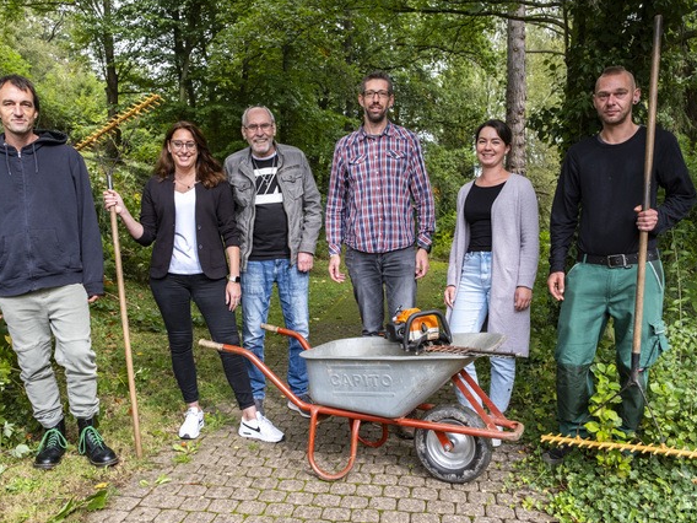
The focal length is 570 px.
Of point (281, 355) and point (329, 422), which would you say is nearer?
point (329, 422)

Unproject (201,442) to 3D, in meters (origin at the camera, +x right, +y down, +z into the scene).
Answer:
(-0.95, 1.17, 3.64)

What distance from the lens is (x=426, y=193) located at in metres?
3.70

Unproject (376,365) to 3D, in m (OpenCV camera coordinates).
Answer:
(0.13, 0.51, 2.81)

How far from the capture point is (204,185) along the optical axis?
3.46m

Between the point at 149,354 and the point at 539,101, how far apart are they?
58.9 feet

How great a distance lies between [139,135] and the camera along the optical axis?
1160 centimetres

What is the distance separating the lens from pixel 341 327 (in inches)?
284

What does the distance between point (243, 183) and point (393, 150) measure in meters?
0.98

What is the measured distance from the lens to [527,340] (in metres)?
3.40

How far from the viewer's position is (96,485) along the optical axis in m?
3.03

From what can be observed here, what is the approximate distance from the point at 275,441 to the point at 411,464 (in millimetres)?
890

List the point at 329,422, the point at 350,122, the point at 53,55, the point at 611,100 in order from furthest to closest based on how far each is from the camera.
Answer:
the point at 53,55
the point at 350,122
the point at 329,422
the point at 611,100

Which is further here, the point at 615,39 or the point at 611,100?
the point at 615,39

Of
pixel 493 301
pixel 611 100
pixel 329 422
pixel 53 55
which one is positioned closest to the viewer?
pixel 611 100

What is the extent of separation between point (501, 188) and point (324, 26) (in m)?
5.90

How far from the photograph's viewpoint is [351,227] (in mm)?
3703

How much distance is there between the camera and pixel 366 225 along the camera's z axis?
362 centimetres

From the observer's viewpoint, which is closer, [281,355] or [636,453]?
[636,453]

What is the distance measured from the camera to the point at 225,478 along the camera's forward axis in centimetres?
315

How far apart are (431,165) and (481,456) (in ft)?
45.7

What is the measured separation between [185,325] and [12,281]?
1.01m

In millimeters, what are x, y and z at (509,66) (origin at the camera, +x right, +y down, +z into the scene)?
(2616, -3162, 9375)
